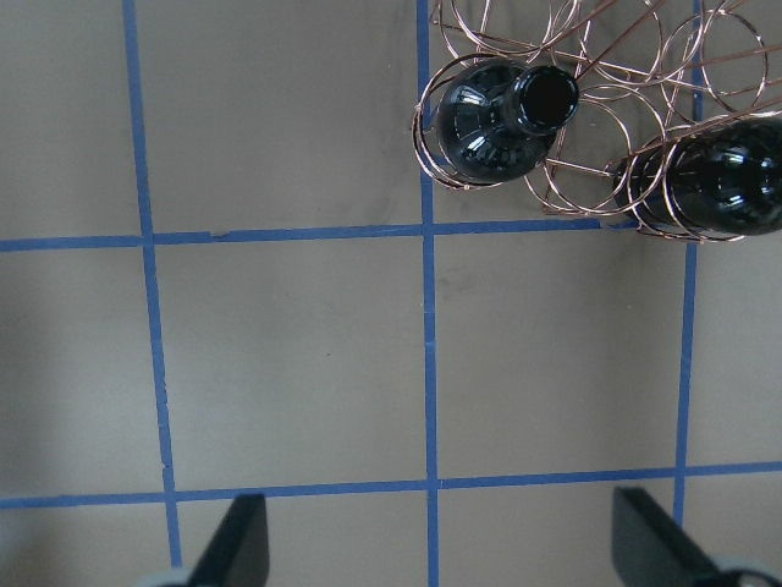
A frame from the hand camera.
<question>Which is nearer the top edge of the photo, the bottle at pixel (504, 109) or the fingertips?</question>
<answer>the bottle at pixel (504, 109)</answer>
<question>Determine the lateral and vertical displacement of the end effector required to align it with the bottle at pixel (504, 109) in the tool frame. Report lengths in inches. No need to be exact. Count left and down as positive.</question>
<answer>[-2, -5]</answer>
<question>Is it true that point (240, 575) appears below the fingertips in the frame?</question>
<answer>yes</answer>
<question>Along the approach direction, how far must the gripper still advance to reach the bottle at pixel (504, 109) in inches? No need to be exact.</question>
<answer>5</answer>
